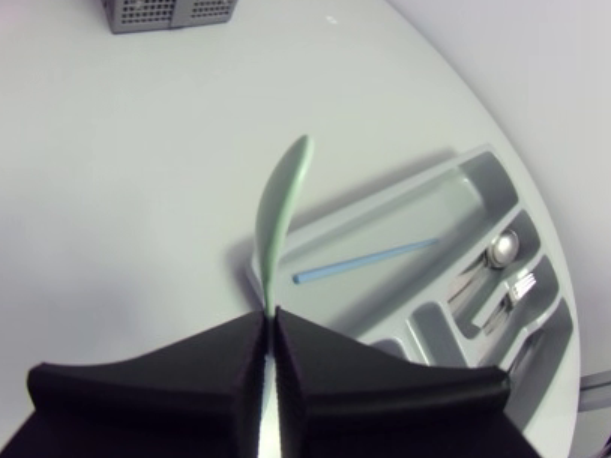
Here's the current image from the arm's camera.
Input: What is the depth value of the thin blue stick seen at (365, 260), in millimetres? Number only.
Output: 288
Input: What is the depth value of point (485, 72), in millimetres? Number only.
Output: 571
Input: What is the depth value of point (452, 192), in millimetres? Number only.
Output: 395
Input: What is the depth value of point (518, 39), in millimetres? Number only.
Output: 484
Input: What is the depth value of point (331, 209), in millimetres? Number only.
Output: 298
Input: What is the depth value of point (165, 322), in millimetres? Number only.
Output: 201
